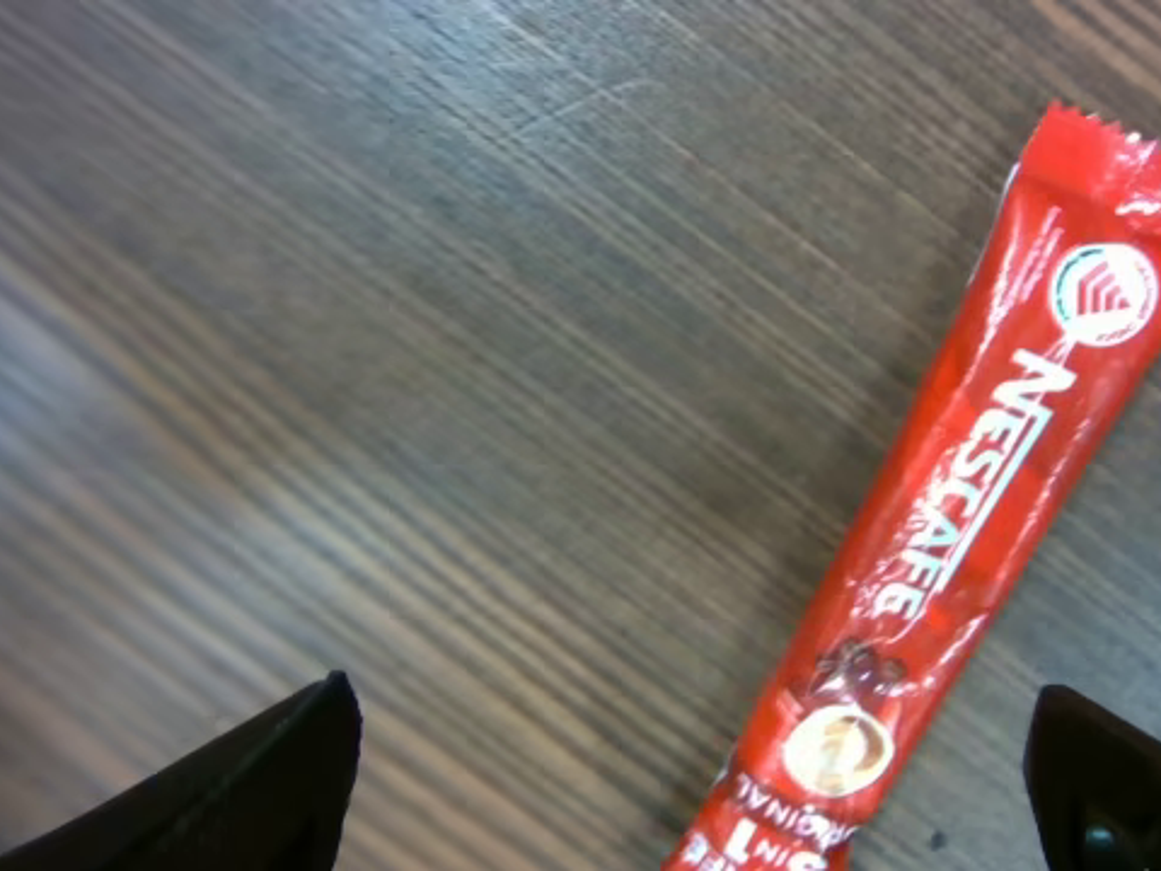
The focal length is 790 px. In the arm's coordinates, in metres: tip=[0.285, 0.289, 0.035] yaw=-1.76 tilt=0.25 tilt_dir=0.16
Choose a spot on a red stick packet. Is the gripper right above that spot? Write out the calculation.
Red stick packet: at (1125, 221)
Going straight down, the gripper lands at: (715, 578)
Offset right in the picture ≈ 0.061 m
Offset up in the picture ≈ 0.061 m
Picture right, in the arm's axes = (cos(yaw), sin(yaw)) = (cos(-1.76), sin(-1.76)) = (-0.188, -0.982)
Picture up, in the arm's axes = (-sin(yaw), cos(yaw)) = (0.982, -0.188)
Move = offset right × picture right + offset up × picture up = 0.061 × (-0.188, -0.982) + 0.061 × (0.982, -0.188) = (0.048, -0.071) m
Target = tip + move = (0.285, 0.289) + (0.048, -0.071) = (0.333, 0.218) m
Distance to move = √(0.048² + (-0.071)²) = 0.086 m
Lined up (within 0.02 m)? 0.086 ≥ 0.02, so no
